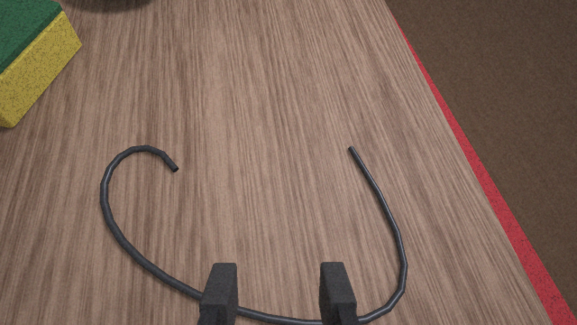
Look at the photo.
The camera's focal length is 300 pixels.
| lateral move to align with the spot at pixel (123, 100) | 11.7 centimetres to the left |
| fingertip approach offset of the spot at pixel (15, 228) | 7.0 centimetres |
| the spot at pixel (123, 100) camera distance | 22.6 centimetres |
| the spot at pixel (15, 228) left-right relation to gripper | Left |
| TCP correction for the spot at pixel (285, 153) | 0.5 centimetres to the right, 1.5 centimetres up |
